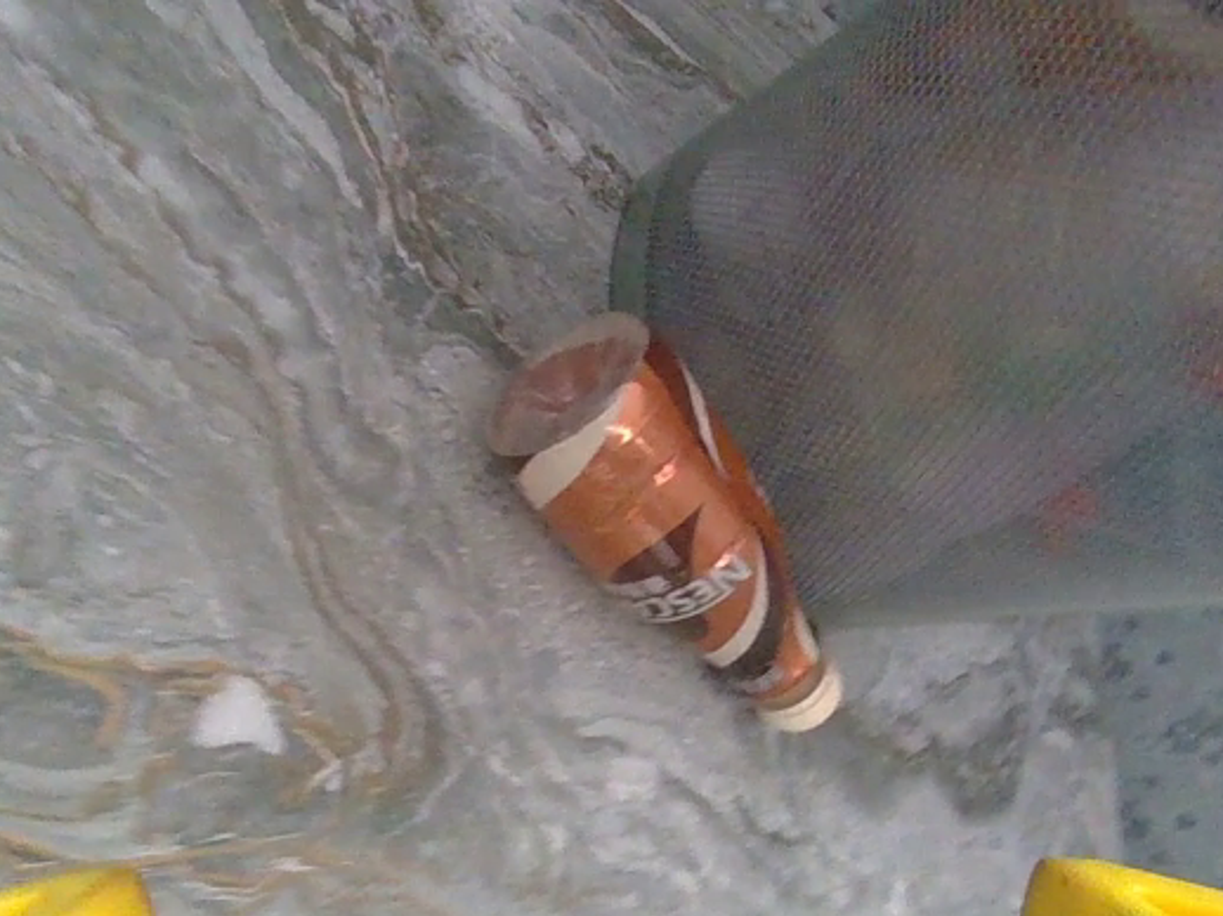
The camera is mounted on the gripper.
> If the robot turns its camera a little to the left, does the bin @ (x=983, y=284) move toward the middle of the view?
no
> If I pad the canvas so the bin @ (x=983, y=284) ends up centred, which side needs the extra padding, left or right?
right
